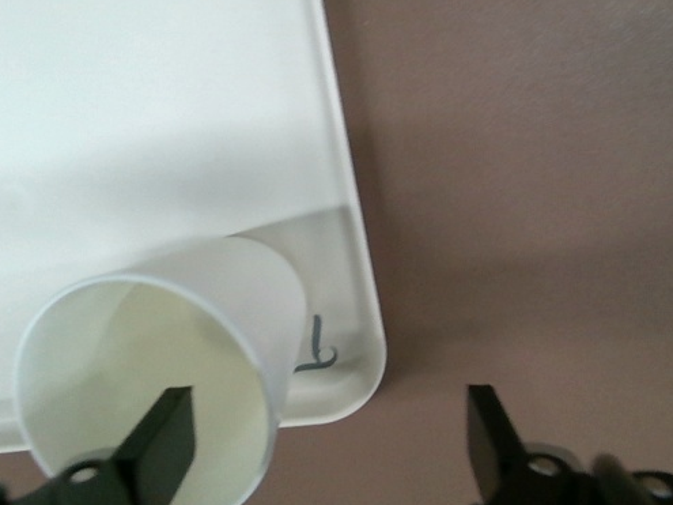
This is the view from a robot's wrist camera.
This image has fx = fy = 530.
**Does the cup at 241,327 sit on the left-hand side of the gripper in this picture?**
Yes

